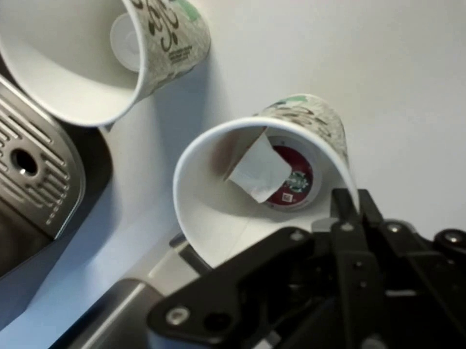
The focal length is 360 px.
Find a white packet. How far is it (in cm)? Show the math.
Location: (261, 169)
Opposite edges: (244, 153), (282, 184)
Apparent span = √((282 - 244)² + (184 - 153)²) = 49 px
True span ≈ 2.9 cm
Distance = focal length × true span / apparent span = 360 × 2.9 / 49 = 21.3 cm
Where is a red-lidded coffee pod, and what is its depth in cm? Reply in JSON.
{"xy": [297, 182], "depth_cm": 22.0}
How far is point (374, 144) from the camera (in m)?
0.280
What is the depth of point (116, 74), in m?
0.249
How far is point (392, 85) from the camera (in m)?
0.260
